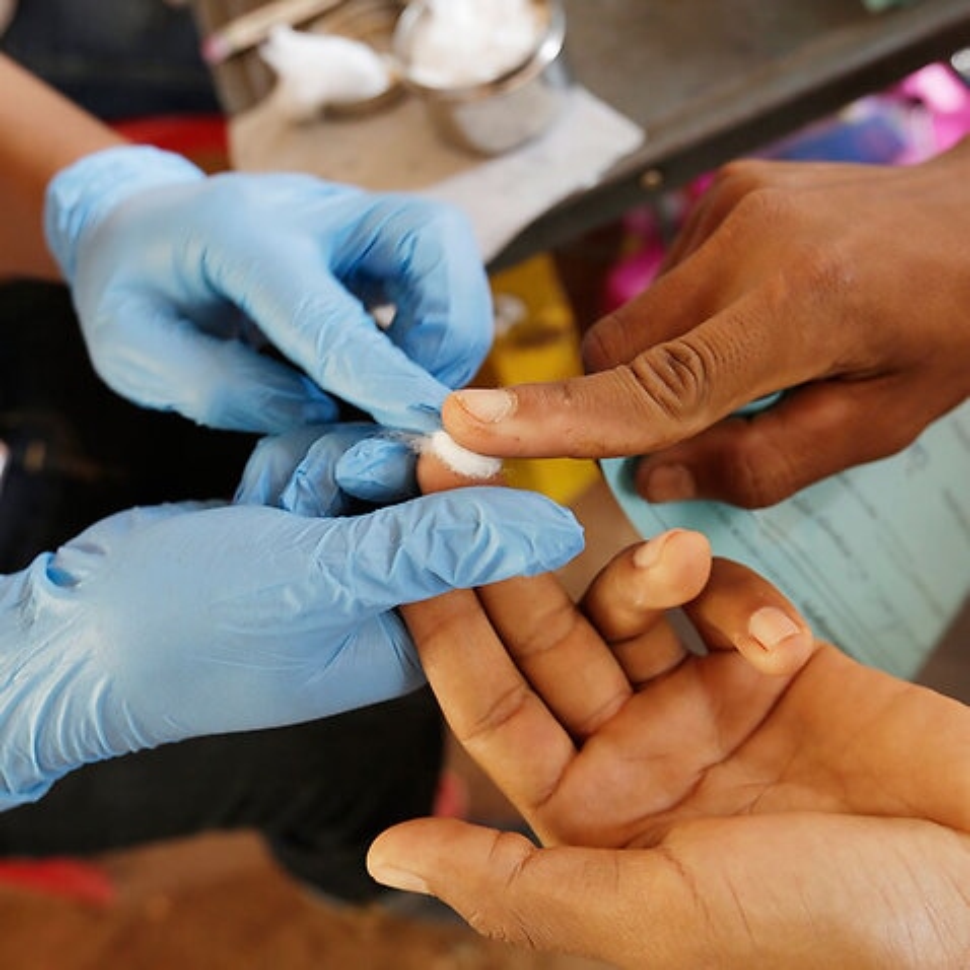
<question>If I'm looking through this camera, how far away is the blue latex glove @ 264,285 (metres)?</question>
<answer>approximately 0.445 m</answer>
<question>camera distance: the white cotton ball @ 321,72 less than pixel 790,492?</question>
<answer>no</answer>
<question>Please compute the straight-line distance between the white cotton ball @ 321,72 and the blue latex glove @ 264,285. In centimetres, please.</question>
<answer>approximately 14.1 cm</answer>
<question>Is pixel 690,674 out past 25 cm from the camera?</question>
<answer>yes</answer>
